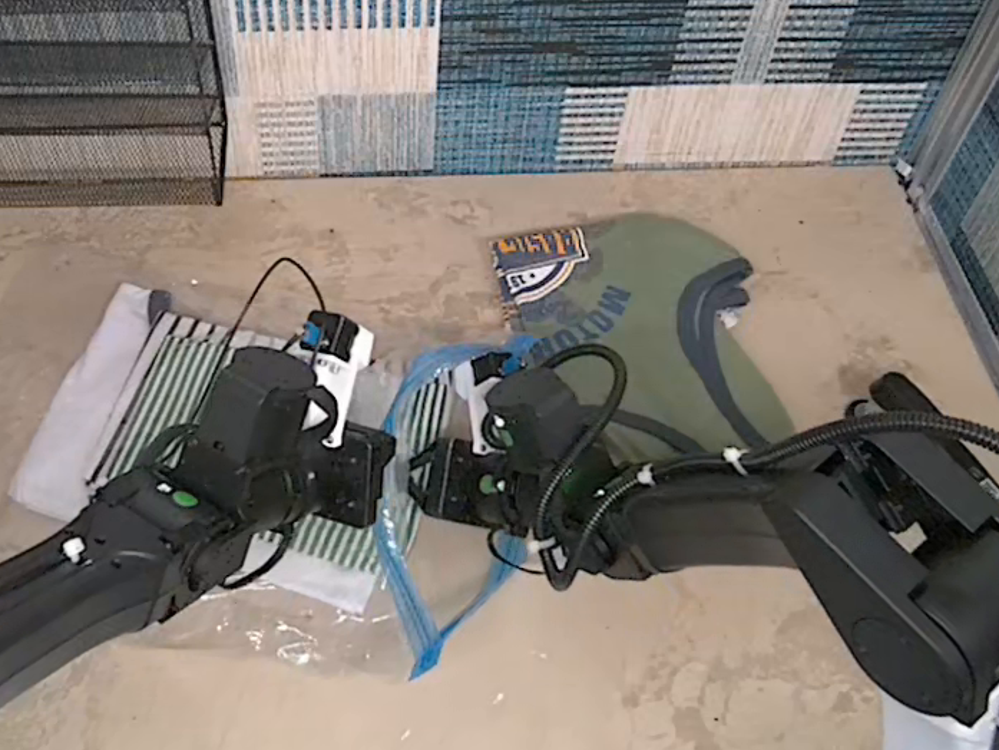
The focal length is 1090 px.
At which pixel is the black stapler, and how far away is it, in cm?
(892, 399), 98.4 cm
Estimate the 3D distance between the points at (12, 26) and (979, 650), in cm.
98.3
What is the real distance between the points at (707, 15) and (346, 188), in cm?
42.7
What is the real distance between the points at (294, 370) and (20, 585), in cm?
22.7
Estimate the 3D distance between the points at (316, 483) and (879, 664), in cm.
35.9
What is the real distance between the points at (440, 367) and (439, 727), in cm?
28.3
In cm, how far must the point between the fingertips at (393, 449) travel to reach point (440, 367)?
8.0
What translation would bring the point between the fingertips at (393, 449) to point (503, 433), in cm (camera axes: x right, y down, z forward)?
8.0, -2.1, -6.2
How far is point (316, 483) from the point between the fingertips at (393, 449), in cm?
13.2
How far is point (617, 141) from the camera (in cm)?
123.8
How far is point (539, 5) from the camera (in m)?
1.100
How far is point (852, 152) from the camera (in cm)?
125.7
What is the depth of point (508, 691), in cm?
87.4
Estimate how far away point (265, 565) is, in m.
0.778
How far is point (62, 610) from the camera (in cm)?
55.3
